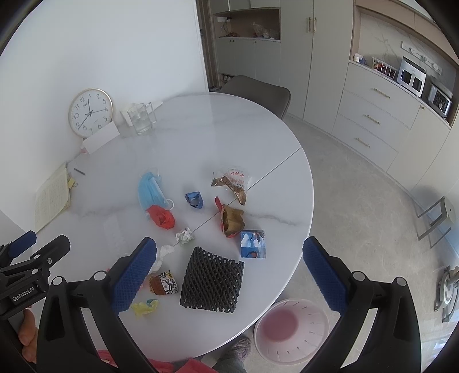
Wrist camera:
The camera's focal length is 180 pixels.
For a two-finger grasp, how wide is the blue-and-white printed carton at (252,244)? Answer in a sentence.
My estimate is 2.0 inches.
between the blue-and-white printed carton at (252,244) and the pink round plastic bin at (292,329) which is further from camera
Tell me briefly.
the pink round plastic bin
